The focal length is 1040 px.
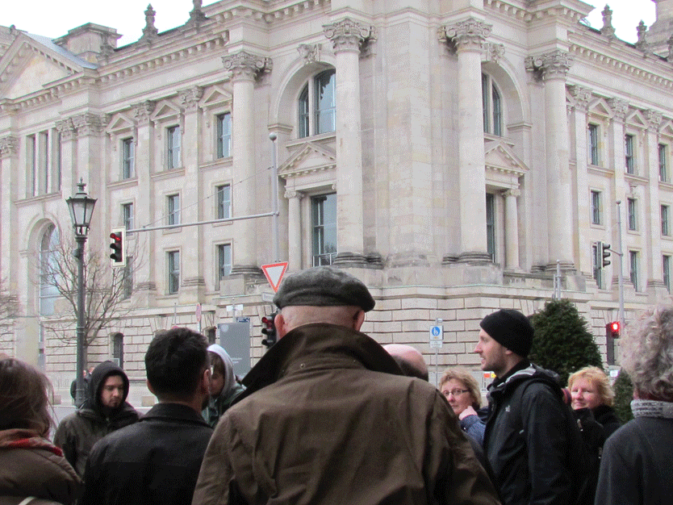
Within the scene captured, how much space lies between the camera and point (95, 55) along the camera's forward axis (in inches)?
2202

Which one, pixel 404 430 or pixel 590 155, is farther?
pixel 590 155

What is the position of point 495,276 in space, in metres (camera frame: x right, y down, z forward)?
(6.24, 0.95, 40.58)

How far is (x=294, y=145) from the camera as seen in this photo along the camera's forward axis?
145ft

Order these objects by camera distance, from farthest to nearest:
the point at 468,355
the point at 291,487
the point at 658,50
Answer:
the point at 658,50
the point at 468,355
the point at 291,487

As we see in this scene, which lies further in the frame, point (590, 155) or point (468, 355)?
point (590, 155)

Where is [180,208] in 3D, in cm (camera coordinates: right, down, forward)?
(-730, -204, 4891)

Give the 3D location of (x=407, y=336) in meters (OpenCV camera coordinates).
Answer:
(2.70, 3.18, 38.86)

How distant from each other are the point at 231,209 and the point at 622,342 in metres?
42.8

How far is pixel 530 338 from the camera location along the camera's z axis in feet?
18.8

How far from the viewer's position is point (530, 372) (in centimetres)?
561

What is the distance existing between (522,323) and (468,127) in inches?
1426

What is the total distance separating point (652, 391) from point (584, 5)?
44.6m

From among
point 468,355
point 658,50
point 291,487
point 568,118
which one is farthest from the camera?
point 658,50

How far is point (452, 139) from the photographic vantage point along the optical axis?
4159cm

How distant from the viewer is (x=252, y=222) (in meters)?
43.7

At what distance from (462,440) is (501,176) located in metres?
41.6

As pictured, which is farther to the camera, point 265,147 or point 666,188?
point 666,188

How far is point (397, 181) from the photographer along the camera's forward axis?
40485 mm

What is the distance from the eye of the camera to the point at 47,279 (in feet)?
167

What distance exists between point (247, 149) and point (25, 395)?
134ft

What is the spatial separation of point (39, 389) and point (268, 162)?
41.3m

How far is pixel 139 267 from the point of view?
50173mm
